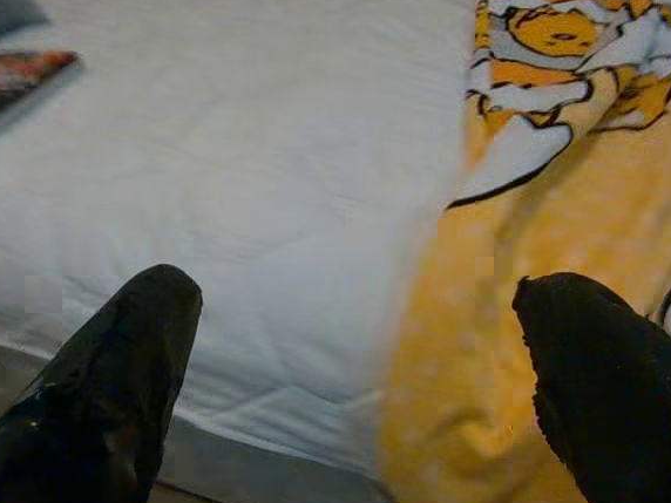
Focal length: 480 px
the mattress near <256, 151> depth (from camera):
42 centimetres.
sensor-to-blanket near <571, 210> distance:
32 centimetres.
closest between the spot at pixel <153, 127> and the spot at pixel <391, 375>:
The spot at pixel <391, 375>.
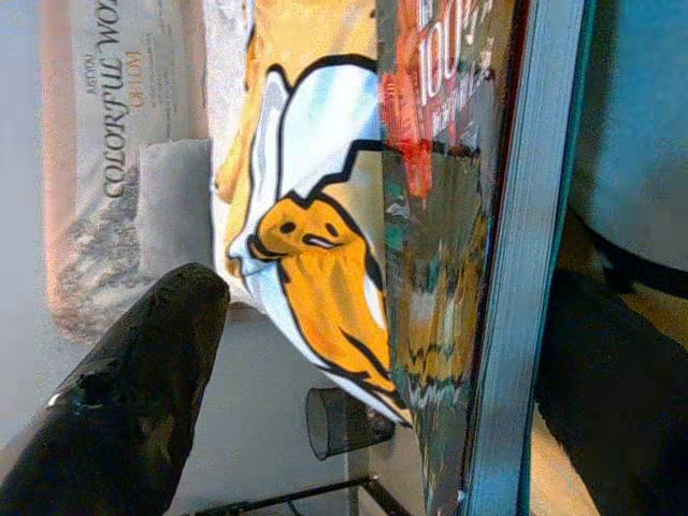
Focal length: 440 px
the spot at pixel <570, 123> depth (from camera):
7 centimetres.
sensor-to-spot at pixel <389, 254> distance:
18 centimetres.
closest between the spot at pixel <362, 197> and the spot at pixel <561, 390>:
The spot at pixel <561, 390>.
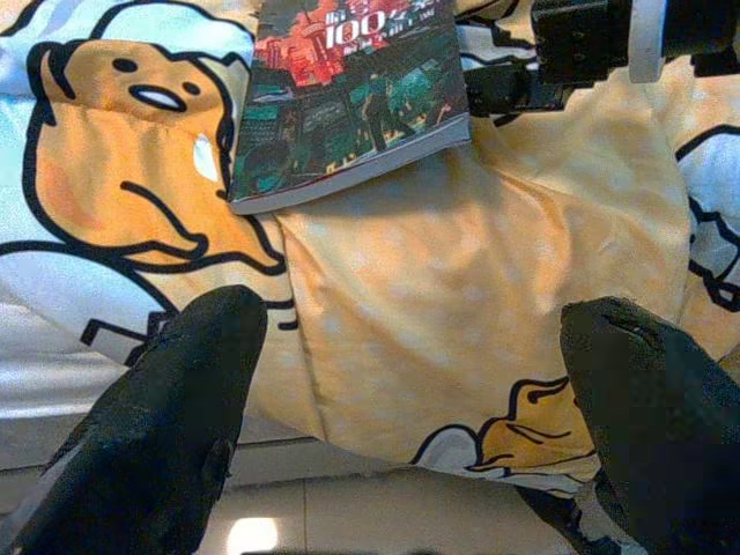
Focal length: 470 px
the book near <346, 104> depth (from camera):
28 centimetres.
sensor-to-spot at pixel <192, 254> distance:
26 centimetres.
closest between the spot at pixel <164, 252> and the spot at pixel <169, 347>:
The spot at pixel <169, 347>.
